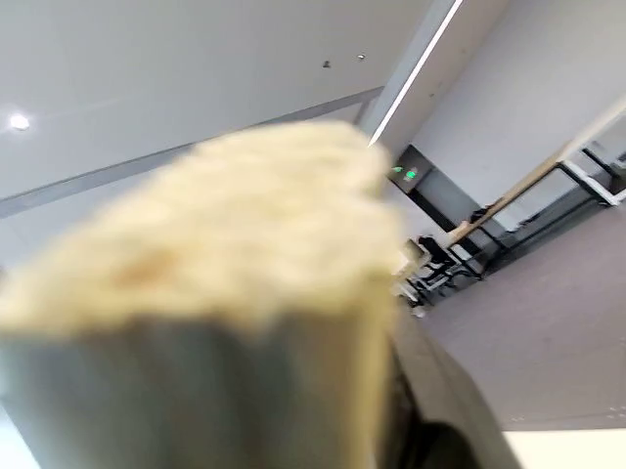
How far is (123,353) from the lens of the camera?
0.045 meters

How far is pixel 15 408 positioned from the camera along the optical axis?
4.5cm

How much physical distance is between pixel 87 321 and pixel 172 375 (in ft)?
0.048

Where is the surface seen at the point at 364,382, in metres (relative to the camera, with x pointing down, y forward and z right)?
(0.019, 0.045, 0.008)

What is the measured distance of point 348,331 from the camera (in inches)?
1.62

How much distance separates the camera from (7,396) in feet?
0.147

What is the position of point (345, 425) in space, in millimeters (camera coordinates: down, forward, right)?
(27, 47, 5)

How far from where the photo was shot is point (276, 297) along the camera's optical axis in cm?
4.0

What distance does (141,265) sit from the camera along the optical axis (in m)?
0.044

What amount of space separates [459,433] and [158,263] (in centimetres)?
5.9

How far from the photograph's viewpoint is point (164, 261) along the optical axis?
44mm

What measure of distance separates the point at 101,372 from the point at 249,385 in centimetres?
2.4

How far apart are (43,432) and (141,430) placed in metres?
0.016

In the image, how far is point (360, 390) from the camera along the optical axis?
45 millimetres

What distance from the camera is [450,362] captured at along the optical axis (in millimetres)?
62

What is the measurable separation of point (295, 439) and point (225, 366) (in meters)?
0.018

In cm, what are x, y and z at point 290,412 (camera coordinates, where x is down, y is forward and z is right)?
(2.5, 4.6, -0.3)
